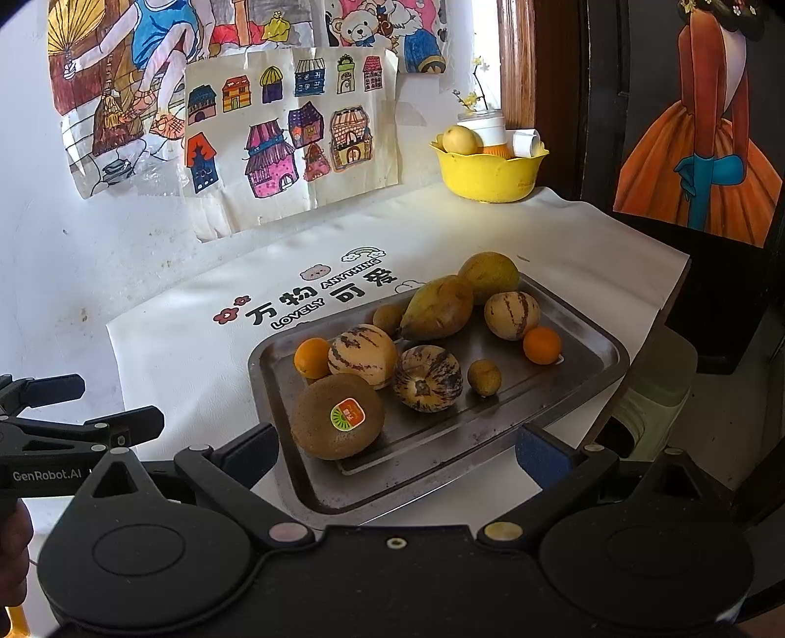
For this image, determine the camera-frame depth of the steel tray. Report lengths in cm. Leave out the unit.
27.6

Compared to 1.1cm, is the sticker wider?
yes

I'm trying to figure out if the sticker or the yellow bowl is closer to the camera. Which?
sticker

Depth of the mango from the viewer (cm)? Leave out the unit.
31.4

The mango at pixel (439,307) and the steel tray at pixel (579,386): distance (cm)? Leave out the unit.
13.8

